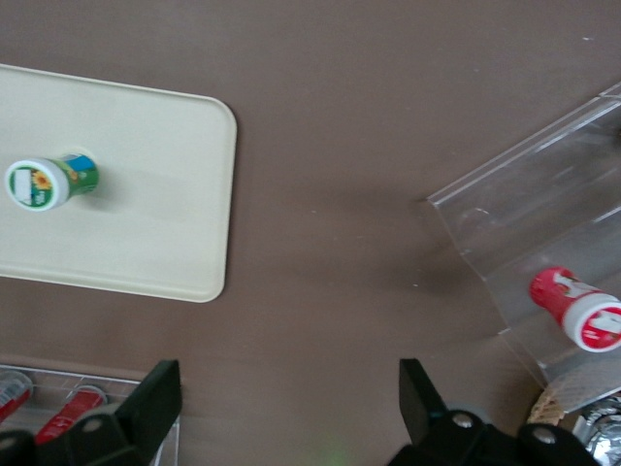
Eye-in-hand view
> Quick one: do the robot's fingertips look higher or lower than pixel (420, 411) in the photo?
Higher.
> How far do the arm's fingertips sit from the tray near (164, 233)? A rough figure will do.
385 mm.
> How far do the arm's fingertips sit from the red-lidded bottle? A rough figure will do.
314 mm.
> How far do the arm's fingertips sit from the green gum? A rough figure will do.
363 mm.
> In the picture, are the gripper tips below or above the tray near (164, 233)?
Below.
